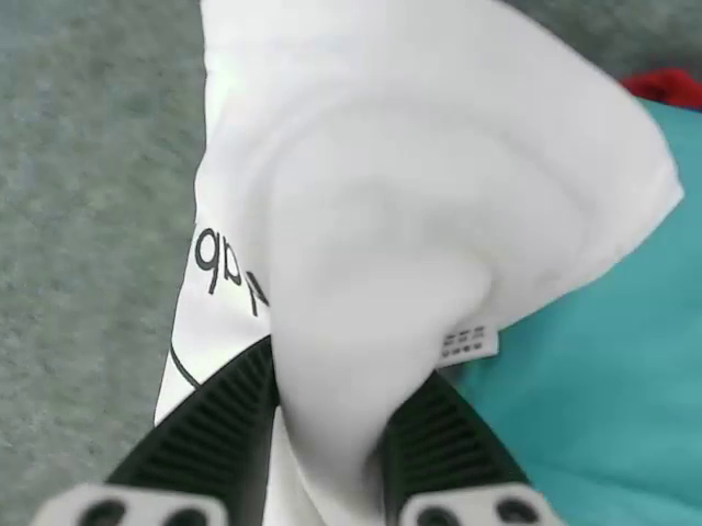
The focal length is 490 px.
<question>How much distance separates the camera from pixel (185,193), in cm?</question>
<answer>24.6 centimetres</answer>
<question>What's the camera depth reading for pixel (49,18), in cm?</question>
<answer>23.9 centimetres</answer>
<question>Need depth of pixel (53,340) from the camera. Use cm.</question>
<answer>26.5 centimetres</answer>
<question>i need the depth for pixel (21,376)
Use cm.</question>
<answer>27.0 centimetres</answer>
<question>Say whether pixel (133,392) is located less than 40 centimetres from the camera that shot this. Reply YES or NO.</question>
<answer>YES</answer>
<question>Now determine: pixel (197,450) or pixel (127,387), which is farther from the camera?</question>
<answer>Pixel (127,387)</answer>
